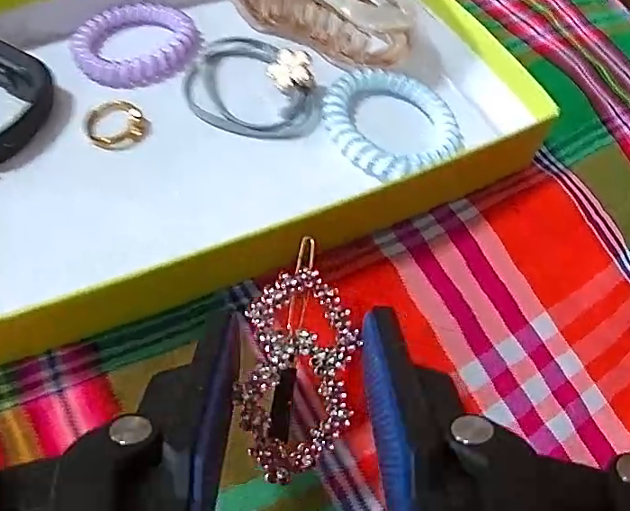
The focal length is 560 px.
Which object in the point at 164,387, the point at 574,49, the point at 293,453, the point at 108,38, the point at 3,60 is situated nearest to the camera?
the point at 164,387

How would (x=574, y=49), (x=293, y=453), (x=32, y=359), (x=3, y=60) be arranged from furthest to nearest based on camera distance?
(x=574, y=49), (x=3, y=60), (x=32, y=359), (x=293, y=453)

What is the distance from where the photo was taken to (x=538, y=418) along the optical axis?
0.159 meters

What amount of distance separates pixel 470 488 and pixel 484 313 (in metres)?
0.108

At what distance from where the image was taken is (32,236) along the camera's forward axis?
16.4 cm

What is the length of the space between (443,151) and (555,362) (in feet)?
0.283

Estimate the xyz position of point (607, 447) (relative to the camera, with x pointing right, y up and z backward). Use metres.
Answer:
(0.095, -0.066, -0.156)

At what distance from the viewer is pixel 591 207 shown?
0.666ft

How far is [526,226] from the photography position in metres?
0.195

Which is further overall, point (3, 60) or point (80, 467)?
point (3, 60)

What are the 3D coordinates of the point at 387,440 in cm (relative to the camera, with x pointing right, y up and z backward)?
(1.2, -3.2, -9.0)

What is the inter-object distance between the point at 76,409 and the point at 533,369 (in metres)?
0.139

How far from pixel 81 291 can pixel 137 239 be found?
0.046 meters

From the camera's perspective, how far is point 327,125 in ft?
0.654

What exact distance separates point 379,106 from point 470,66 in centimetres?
4.4

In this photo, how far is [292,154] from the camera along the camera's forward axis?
19.6 centimetres

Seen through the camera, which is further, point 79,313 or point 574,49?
point 574,49

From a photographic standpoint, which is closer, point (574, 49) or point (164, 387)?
point (164, 387)

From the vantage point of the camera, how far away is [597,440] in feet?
0.515

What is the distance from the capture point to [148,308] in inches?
5.92

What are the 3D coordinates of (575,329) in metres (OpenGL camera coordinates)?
(0.090, -0.028, -0.176)

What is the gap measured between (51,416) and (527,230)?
6.69 inches

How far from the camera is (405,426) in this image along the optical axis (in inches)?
3.36
